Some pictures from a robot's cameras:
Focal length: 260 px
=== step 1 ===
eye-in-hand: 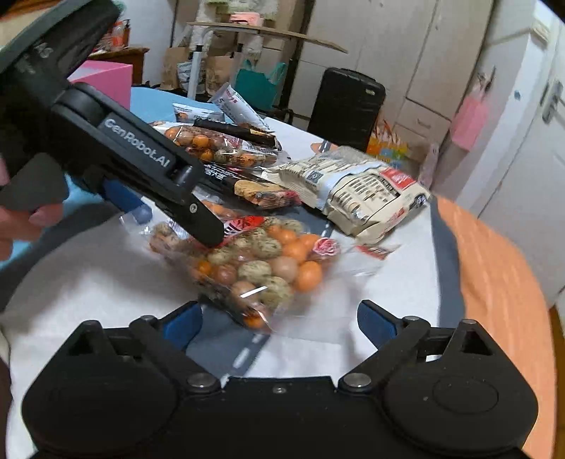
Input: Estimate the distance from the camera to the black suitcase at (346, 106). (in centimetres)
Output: 128.9 centimeters from the camera.
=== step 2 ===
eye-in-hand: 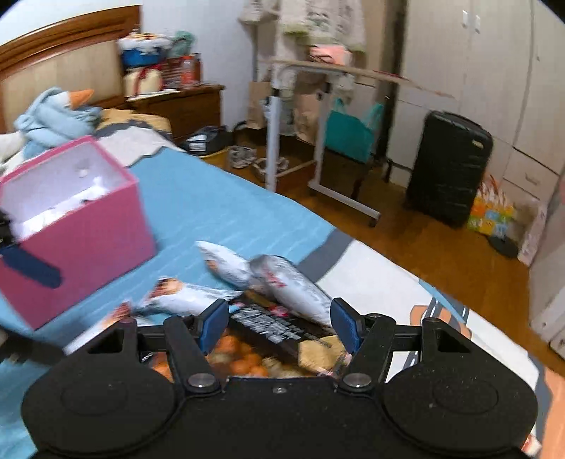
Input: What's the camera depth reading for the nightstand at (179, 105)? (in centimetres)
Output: About 101.8 centimeters from the camera.
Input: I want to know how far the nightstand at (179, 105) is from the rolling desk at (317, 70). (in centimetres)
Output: Just about 69.3 centimeters.
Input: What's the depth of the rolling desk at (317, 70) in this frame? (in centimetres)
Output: 64.0 centimeters from the camera.
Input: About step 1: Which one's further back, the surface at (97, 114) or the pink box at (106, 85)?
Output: The pink box at (106, 85) is further.
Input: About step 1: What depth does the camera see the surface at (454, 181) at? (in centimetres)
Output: 109.7 centimeters, roughly.
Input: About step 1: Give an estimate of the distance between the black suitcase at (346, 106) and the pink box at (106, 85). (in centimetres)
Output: My estimate is 131.8 centimeters.
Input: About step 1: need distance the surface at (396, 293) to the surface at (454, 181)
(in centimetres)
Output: Estimated: 125.1 centimeters.
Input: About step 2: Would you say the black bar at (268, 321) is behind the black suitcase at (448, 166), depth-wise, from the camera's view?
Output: no
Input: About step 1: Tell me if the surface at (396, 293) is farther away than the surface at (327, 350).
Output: yes
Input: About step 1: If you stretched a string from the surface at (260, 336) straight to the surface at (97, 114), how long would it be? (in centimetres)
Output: Around 14.1 centimeters.
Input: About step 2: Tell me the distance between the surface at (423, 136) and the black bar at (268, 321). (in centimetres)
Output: About 122.7 centimeters apart.
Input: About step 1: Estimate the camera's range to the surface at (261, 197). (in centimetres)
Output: Somewhere near 22.2 centimeters.
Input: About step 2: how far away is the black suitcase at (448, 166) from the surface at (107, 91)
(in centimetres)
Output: I'd say 165.9 centimeters.
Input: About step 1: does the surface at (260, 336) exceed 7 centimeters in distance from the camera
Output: yes
